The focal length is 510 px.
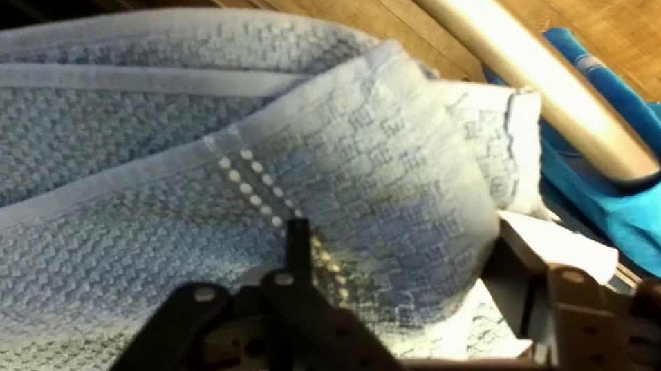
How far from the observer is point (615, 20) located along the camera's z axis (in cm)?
108.9

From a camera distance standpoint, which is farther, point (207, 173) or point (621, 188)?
point (621, 188)

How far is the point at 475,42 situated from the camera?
0.223 metres

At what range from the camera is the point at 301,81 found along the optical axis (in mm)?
144

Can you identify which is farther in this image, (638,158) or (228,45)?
(638,158)

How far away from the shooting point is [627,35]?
110.5 centimetres

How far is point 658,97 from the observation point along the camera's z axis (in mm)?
1173

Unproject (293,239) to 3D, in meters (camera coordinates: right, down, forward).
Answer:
(-0.011, 0.016, 0.148)

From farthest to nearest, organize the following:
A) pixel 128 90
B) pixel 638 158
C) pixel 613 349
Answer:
pixel 638 158
pixel 128 90
pixel 613 349

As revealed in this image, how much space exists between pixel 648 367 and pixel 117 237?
14.4 centimetres

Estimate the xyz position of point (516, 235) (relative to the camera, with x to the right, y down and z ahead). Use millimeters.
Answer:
(56, 15, 154)

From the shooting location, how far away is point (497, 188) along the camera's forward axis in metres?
0.163

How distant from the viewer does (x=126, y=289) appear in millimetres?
155

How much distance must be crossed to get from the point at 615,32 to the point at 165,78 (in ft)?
3.901

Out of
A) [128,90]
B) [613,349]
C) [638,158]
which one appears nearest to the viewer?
[613,349]

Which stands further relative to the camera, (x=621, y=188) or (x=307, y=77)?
(x=621, y=188)

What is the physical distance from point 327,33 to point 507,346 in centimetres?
12.3

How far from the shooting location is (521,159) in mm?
160

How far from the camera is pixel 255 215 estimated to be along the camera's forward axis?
15.3 centimetres

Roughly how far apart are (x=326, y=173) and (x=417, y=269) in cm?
4.1

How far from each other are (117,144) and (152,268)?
0.129ft

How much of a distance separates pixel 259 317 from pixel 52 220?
0.252 ft

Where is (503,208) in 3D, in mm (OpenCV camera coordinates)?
(56, 7, 166)
